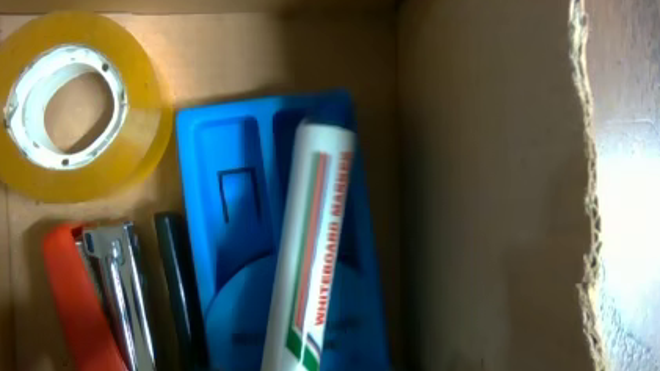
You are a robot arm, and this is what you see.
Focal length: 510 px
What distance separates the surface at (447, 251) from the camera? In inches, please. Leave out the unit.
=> 5.1
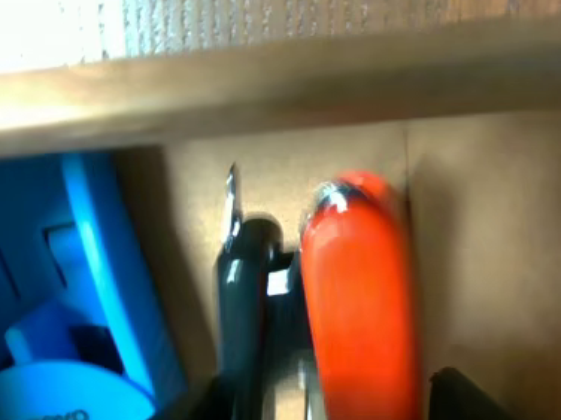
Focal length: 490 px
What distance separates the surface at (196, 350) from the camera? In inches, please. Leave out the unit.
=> 5.5
